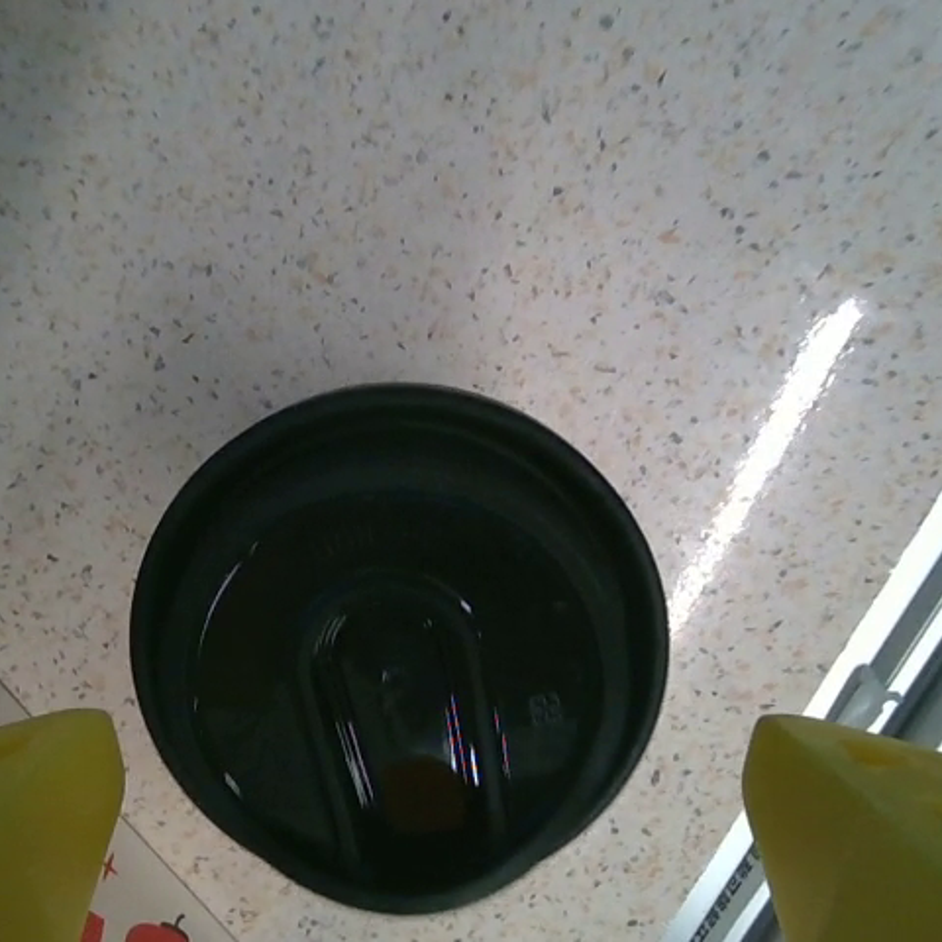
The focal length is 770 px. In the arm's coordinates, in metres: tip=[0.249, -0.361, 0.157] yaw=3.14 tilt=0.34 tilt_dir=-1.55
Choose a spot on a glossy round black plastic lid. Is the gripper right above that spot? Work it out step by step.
Glossy round black plastic lid: pixel (401, 636)
Spot straight below the gripper: (432, 676)
Offset right in the image ≈ -0.004 m
Offset up in the image ≈ 0.006 m
Image right, in the arm's axes = (cos(yaw), sin(yaw)) = (cos(3.14), sin(3.14)) = (-1.000, 0.002)
Image up, in the arm's axes = (-sin(yaw), cos(yaw)) = (-0.002, -1.000)
Move = offset right × image right + offset up × image up = -0.004 × (-1.000, 0.002) + 0.006 × (-0.002, -1.000) = (0.004, -0.006) m
New position = tip + move = (0.249, -0.361) + (0.004, -0.006) = (0.253, -0.367) m
Length of the move = √(0.004² + (-0.006)²) = 0.007 m
Lined up (within 0.02 m)? 0.007 < 0.02, so yes
